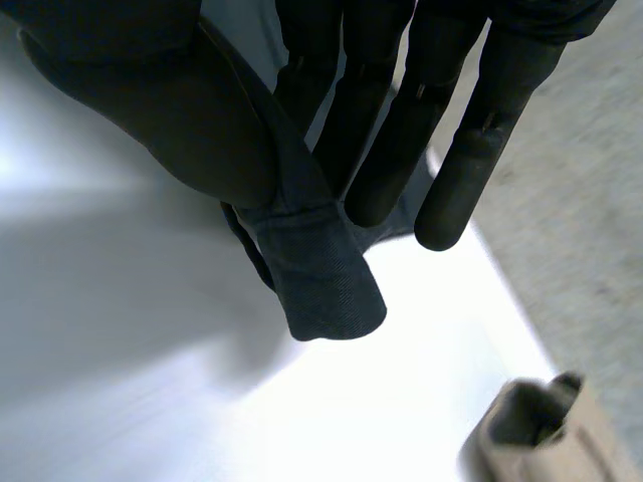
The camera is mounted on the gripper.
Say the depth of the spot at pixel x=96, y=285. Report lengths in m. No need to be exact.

It's about 0.14 m away.

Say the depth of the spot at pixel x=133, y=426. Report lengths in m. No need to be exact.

It's about 0.13 m away.

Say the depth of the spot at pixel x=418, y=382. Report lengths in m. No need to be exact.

It's about 0.27 m away.

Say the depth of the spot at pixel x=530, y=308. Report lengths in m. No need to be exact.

It's about 0.58 m away.

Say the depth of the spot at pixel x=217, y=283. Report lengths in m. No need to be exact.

It's about 0.18 m away.

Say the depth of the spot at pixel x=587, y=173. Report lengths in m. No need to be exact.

It's about 0.52 m away.

